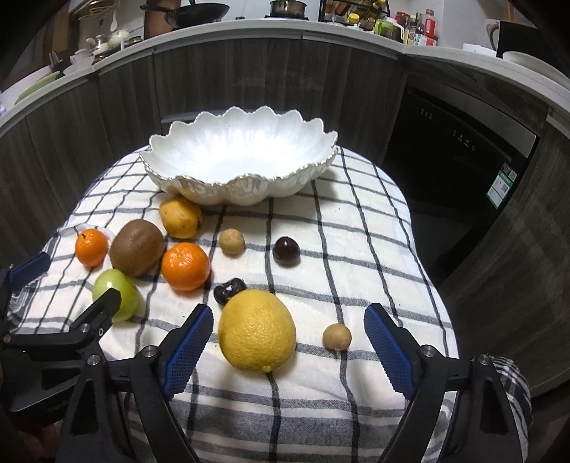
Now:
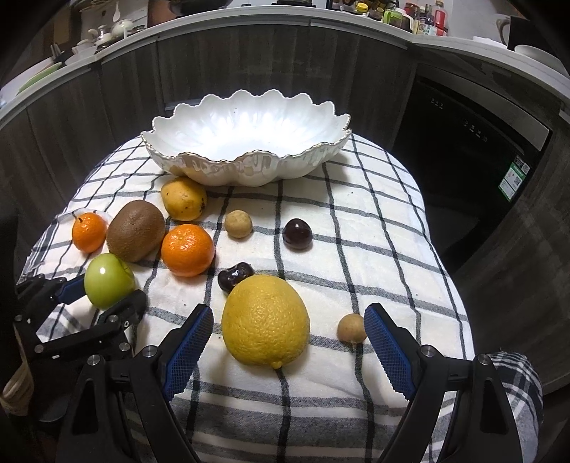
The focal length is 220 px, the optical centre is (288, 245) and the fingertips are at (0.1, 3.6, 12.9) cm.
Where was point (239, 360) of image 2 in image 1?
[234, 365]
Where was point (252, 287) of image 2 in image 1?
[244, 301]
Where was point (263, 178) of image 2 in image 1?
[254, 198]
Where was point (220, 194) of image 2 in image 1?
[214, 212]
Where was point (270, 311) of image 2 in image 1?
[260, 322]
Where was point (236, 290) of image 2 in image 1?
[230, 303]
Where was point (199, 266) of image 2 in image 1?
[196, 281]
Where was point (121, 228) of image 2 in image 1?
[124, 246]
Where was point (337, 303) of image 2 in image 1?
[323, 314]
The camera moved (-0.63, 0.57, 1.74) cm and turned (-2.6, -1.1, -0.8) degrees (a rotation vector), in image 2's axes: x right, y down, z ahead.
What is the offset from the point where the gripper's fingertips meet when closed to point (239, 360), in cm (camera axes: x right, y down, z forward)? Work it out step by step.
In image 1: (234, 365)
Lens distortion: too large to triangulate
Depth ≈ 11.3 cm
Right of the camera ≈ -2.8 cm
Down from the camera ≈ 6.7 cm
Offset = (right, down, depth) - fingertips = (-2.8, 6.7, 11.3) - (0.1, 3.6, 12.9) = (-2.9, 3.1, -1.6) cm
Is that point where the fingertips would close? no
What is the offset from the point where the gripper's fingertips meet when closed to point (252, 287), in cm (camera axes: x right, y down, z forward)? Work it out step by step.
In image 1: (244, 301)
Lens distortion: small
Corrected for the turn = (244, 301) rotated by (2.6, 1.1, 0.8) degrees = (248, 290)
Disparity in x = 248 - 252 = -4 px, too small to triangulate
Depth ≈ 12.6 cm
Right of the camera = (x - centre x) · depth / focal length = (252 - 288) · 12.6 / 220 = -2.1 cm
Down from the camera = (y - centre y) · depth / focal length = (287 - 245) · 12.6 / 220 = 2.4 cm
Offset = (right, down, depth) - fingertips = (-2.1, 2.4, 12.6) - (0.1, 3.6, 12.9) = (-2.2, -1.2, -0.3) cm
Is that point where the fingertips would close? maybe
